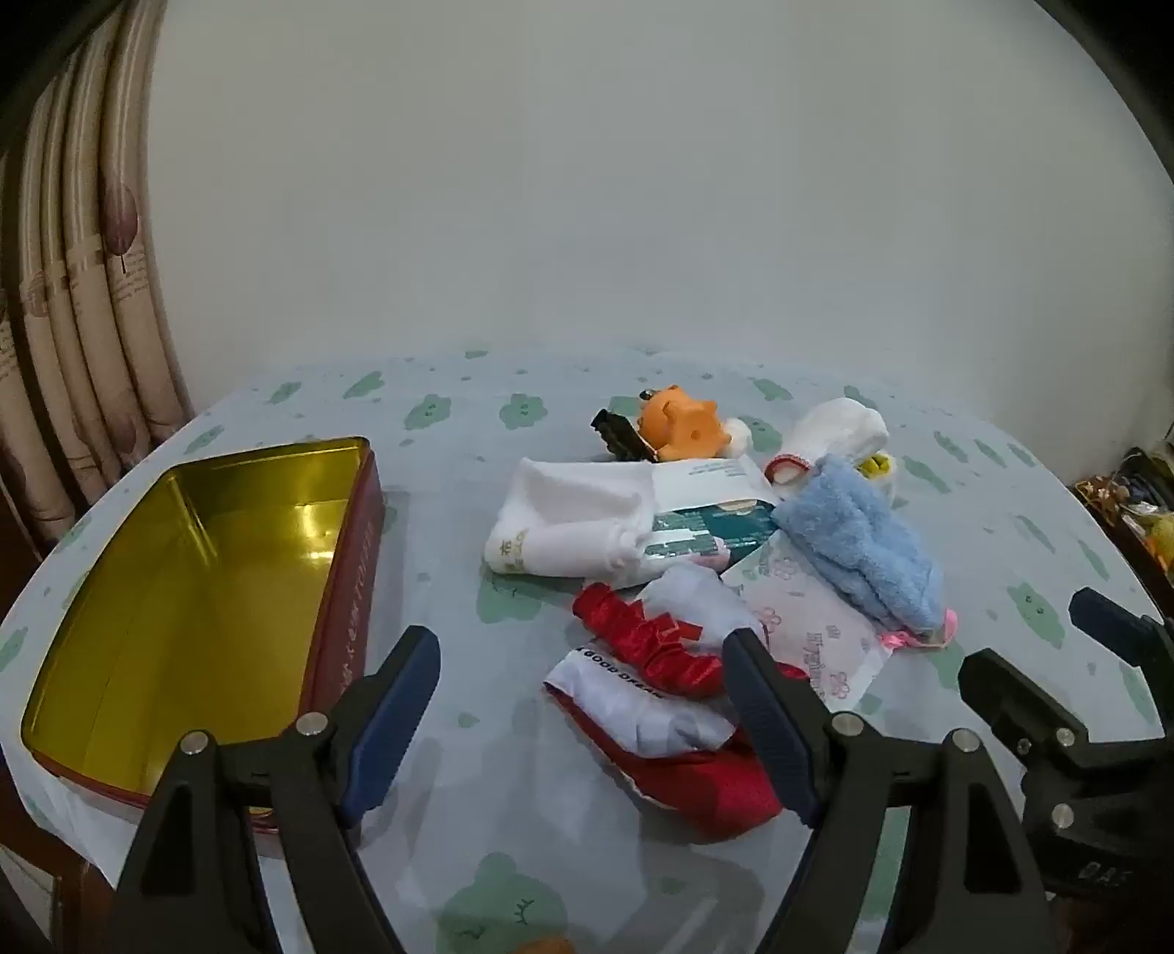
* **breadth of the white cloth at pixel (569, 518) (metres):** 0.080
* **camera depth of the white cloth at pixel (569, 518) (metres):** 0.225
